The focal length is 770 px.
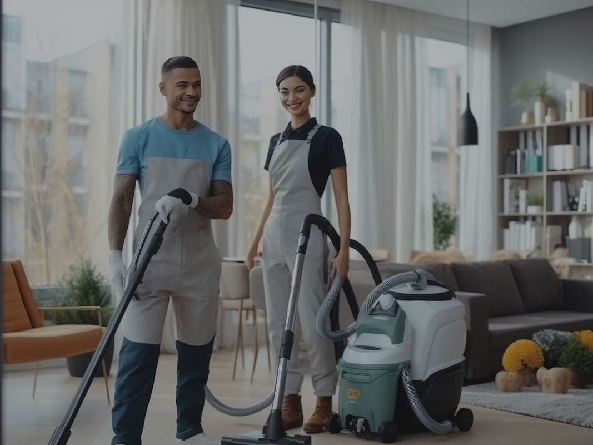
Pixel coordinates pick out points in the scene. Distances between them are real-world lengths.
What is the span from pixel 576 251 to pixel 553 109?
4.62ft

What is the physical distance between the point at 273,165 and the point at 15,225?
9.09ft

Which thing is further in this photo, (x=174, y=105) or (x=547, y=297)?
(x=547, y=297)

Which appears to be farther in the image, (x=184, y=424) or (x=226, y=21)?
(x=226, y=21)

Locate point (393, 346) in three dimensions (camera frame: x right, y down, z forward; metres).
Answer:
(0.41, 0.52, 3.25)

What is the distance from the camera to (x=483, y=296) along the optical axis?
451 cm

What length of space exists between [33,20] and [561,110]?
5.12m

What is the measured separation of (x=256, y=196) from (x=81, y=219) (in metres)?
1.68

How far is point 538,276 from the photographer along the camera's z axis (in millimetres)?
5825

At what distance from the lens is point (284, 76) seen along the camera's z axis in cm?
337

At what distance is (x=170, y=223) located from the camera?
2.79 m

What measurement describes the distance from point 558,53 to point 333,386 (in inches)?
218

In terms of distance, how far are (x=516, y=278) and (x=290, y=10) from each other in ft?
10.4

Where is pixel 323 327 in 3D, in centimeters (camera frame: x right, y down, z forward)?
(11, 44, 323)

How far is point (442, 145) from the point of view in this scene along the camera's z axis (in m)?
8.16

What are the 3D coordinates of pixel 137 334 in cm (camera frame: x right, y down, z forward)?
(-59, 41, 280)

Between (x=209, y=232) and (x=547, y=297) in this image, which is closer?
(x=209, y=232)

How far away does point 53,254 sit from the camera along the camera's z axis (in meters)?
5.68

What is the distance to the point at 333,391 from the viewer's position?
352 cm

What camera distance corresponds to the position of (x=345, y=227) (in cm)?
333

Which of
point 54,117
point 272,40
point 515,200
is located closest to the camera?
point 54,117

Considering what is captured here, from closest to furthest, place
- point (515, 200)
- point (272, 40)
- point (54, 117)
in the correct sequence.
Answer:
point (54, 117), point (272, 40), point (515, 200)

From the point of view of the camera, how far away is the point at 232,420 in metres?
3.71
